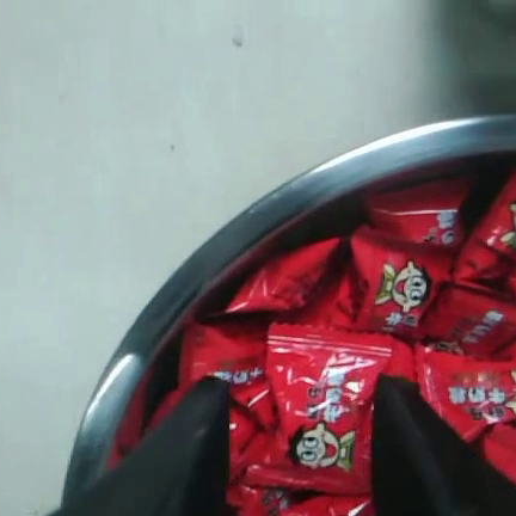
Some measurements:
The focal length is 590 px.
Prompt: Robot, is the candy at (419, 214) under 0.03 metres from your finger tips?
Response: nope

